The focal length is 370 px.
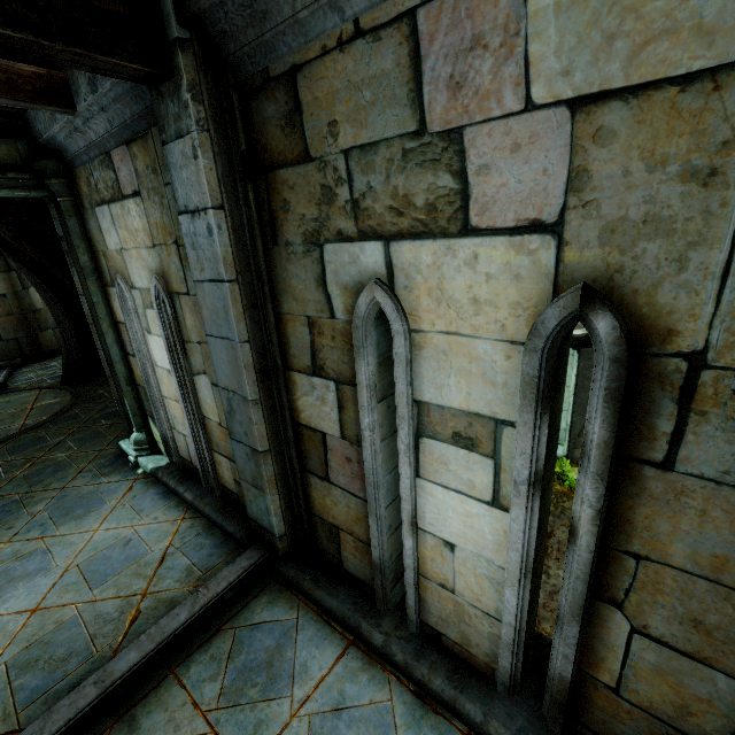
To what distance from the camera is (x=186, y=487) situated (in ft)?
14.9

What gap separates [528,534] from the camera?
1.86 metres

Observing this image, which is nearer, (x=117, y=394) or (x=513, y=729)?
(x=513, y=729)

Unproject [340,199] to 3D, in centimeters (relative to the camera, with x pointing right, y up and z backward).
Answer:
(-14, 90, -196)

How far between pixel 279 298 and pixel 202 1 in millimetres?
1555

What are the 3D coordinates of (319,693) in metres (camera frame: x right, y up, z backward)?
(-0.33, -2.23, -2.52)

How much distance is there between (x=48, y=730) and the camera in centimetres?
230

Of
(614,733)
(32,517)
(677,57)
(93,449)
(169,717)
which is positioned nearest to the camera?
(677,57)

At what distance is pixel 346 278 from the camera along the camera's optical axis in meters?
2.10

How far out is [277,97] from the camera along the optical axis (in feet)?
6.57

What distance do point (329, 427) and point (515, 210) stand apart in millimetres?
1812

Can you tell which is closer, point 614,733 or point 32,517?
point 614,733

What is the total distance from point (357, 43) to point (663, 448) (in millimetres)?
2111

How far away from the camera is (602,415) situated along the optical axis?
1441mm

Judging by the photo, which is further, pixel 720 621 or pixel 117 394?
pixel 117 394

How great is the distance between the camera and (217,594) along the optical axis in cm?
313

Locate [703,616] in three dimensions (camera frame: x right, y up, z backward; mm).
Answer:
(1359, -1006, -1487)

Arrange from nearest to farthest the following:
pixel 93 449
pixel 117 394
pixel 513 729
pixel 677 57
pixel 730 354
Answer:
pixel 677 57 < pixel 730 354 < pixel 513 729 < pixel 117 394 < pixel 93 449

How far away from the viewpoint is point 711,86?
3.41 ft

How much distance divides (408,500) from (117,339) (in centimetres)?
455

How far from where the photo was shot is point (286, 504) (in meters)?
3.26

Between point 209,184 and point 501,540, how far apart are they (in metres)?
2.74

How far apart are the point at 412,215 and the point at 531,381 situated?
929 mm
